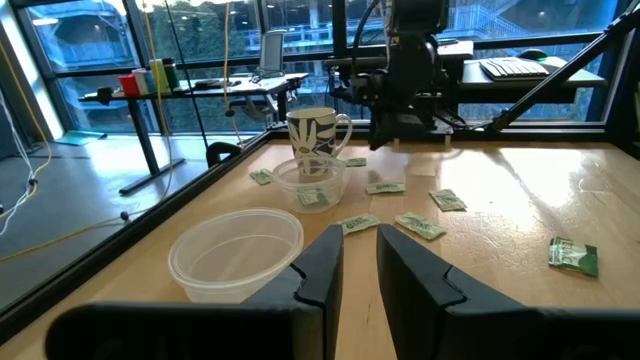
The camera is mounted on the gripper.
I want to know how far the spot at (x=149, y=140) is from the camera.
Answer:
277.4 cm from the camera.
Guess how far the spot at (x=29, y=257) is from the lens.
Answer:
About 190.6 cm.
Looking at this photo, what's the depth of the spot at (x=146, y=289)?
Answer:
Roughly 34.1 cm.
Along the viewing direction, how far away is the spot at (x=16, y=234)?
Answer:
That's 217.0 cm.
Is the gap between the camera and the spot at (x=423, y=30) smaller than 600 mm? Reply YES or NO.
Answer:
YES.
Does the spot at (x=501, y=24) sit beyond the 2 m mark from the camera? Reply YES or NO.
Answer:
YES.
